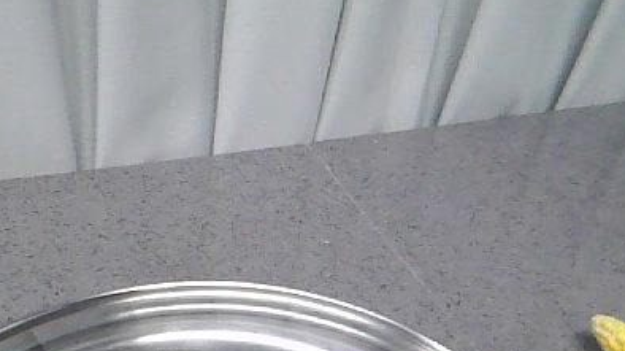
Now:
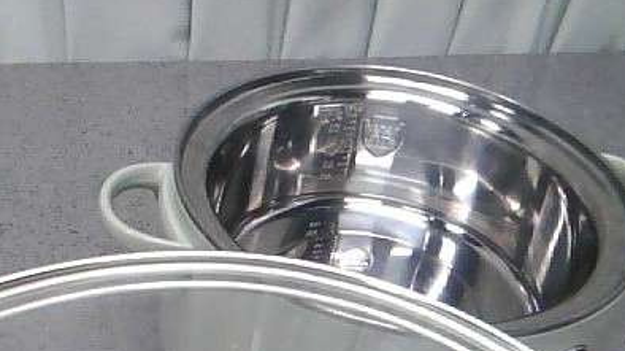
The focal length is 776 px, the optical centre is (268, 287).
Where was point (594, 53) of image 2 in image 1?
[490, 121]
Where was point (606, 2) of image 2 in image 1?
[502, 62]
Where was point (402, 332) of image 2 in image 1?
out of view
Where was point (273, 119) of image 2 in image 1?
out of view
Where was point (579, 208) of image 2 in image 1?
out of view
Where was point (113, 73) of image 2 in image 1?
out of view
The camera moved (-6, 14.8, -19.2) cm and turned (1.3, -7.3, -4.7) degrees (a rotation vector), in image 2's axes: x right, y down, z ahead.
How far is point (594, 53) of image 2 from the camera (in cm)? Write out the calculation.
Same point in image 1: (490, 121)
Lens distortion: small
Without the rotation = (490, 121) rotated by (-1.3, 7.3, 4.7) degrees = (613, 156)
Parallax in y = 156 - 53 = 103 px
Pixels from centre = 156 - 287 = -131 px
Depth = (focal length * move down - pixels from centre * move ahead) / parallax = (776 * 14.8 - (-131) * (-19.2)) / 103 = (11484.8 - 2515.2) / 103 = 8969.6 / 103 = 87.1 cm
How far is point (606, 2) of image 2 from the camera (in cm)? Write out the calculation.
Same point in image 1: (502, 62)
Lens distortion: small
Without the rotation = (502, 62) rotated by (-1.3, 7.3, 4.7) degrees = (631, 95)
Parallax in y = 95 - 2 = 93 px
Pixels from centre = 95 - 287 = -192 px
Depth = (focal length * move down - pixels from centre * move ahead) / parallax = (776 * 14.8 - (-192) * (-19.2)) / 93 = (11484.8 - 3686.4) / 93 = 7798.4 / 93 = 83.9 cm
